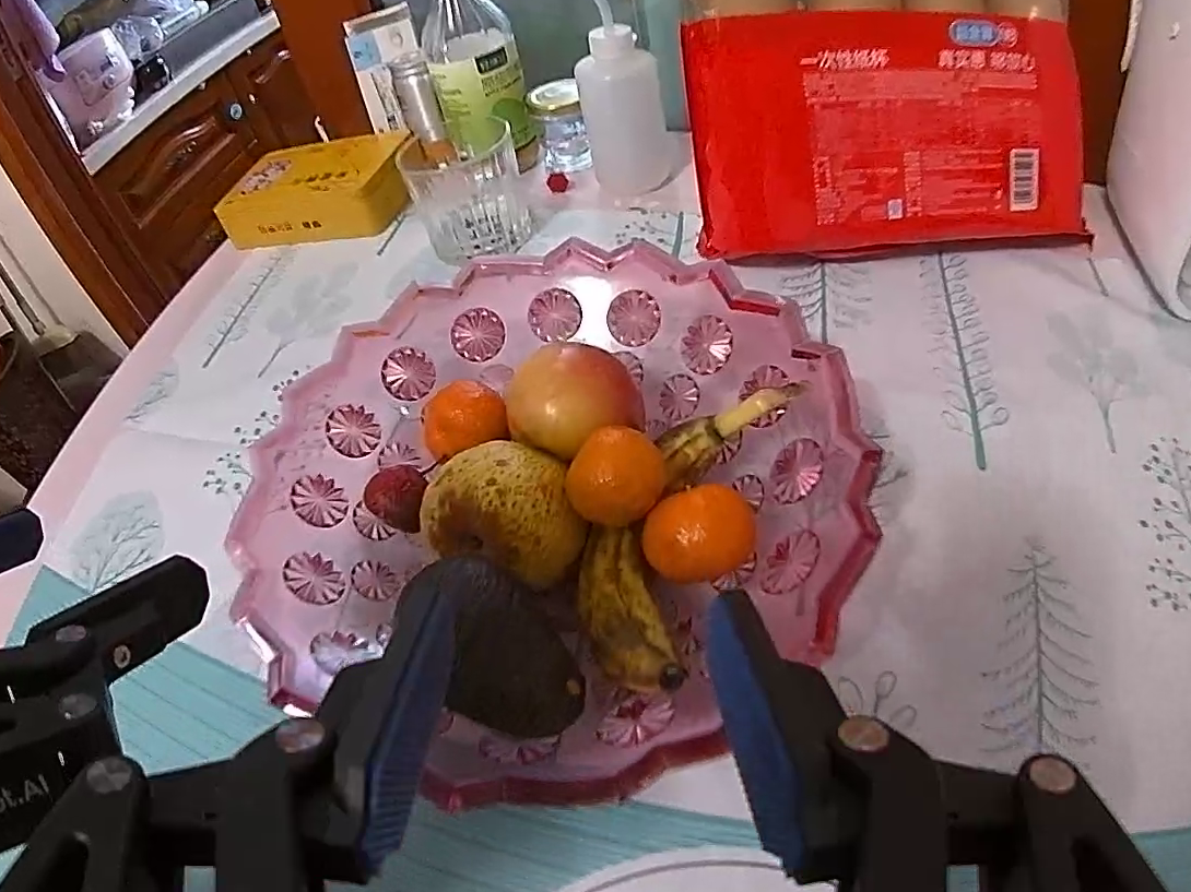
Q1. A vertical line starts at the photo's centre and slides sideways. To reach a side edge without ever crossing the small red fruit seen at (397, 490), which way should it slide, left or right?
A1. right

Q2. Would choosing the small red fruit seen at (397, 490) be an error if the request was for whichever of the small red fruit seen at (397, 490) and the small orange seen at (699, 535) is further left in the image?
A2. no

